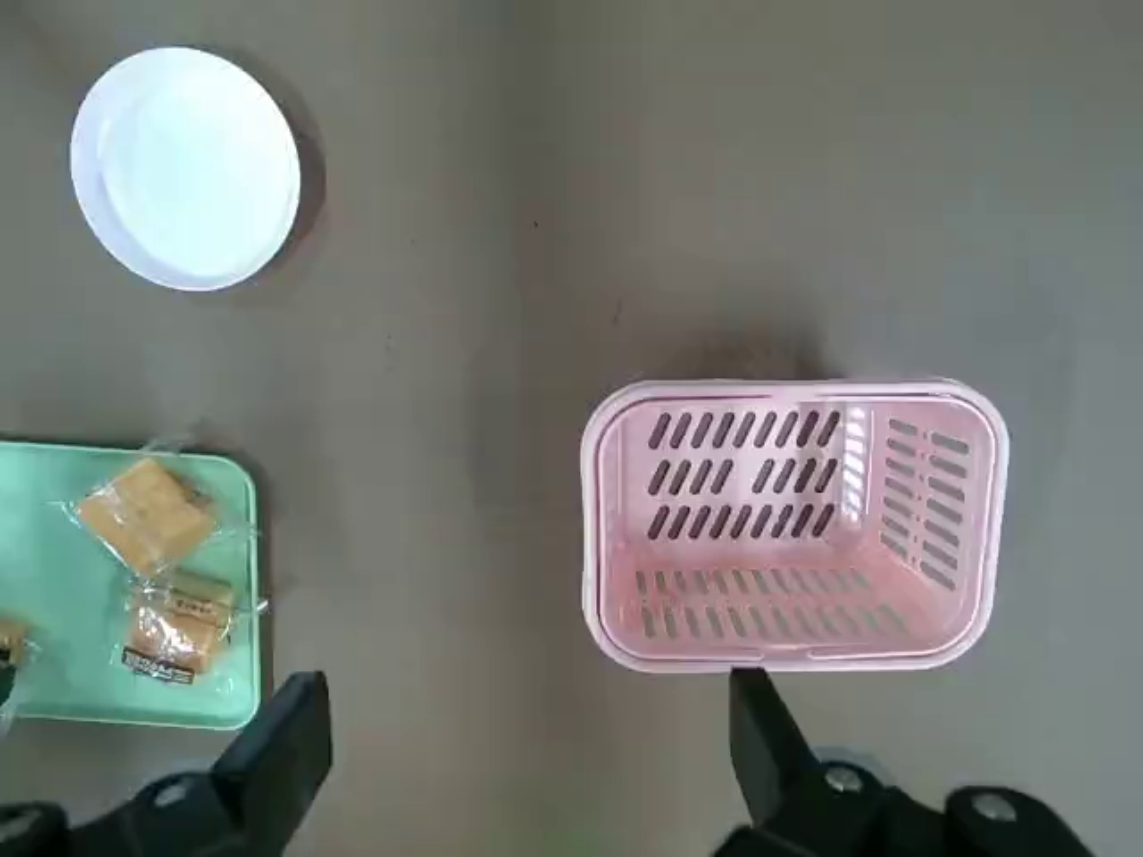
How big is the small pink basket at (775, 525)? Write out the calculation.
Real size ≈ 27.4 cm
Edges: (585, 528), (999, 523)
Size in pixels = sqrt((999 - 585)^2 + (528 - 523)^2) = 414 px
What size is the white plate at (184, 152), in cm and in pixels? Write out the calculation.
Real size ≈ 18.4 cm
Edges: (185, 49), (185, 290)
Size in pixels = 290 - 49 = 241 px
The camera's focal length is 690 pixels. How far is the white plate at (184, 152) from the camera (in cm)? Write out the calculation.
Distance = focal length * real size / size in pixels = 690 * 18.4 / 241 = 52.7 cm
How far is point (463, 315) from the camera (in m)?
0.581
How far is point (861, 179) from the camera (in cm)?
55.3
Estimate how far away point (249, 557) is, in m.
0.624
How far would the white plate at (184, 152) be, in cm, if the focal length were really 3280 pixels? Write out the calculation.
Distance = focal length * real size / size in pixels = 3280 * 18.4 / 241 = 250.4 cm
